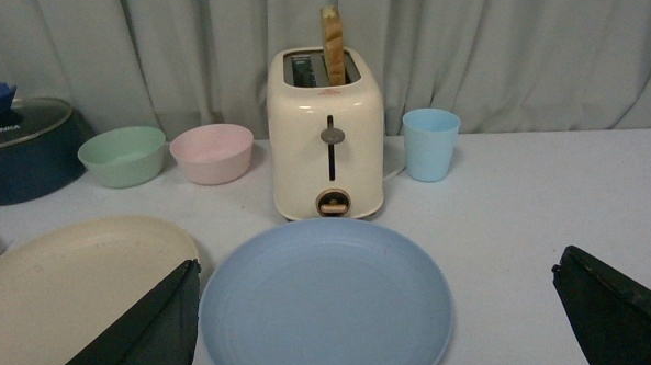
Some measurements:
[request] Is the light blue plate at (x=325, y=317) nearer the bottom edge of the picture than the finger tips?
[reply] yes
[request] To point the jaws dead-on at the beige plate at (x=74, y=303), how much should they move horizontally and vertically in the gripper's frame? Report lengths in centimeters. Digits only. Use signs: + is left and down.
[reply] 25.4, 25.9
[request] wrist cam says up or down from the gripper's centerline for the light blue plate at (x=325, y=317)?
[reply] down
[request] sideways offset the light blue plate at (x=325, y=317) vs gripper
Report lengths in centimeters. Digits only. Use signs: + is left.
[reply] 0.9
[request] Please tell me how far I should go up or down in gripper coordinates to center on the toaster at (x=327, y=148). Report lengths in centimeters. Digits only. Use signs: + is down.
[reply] 14.8
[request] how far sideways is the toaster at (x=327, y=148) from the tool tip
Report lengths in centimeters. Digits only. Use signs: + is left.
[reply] 0.7
